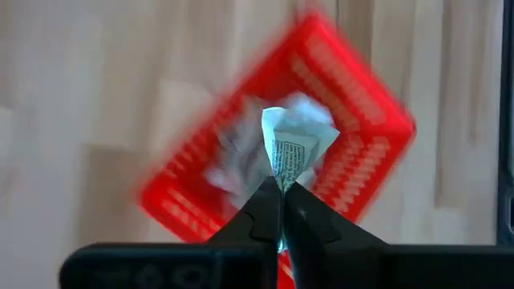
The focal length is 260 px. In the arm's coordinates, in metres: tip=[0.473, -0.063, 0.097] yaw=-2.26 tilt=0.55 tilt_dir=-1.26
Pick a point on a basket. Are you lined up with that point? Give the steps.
Basket: pixel (365, 120)
Spot straight below the gripper: (238, 185)
Offset right in the image ~ 0.096 m
Offset up in the image ~ 0.048 m
Image right, in the arm's axes = (cos(yaw), sin(yaw)) = (cos(-2.26), sin(-2.26)) = (-0.636, -0.772)
Image up, in the arm's axes = (-sin(yaw), cos(yaw)) = (0.772, -0.636)
Move = offset right * image right + offset up * image up = 0.096 * (-0.636, -0.772) + 0.048 * (0.772, -0.636) = (-0.024, -0.105) m
Goal = tip + move = (0.473, -0.063) + (-0.024, -0.105) = (0.449, -0.168) m
Length of the move = sqrt((-0.024)**2 + (-0.105)**2) = 0.108 m
Lined up (within 0.02 m)? 0.108 >= 0.02, so no
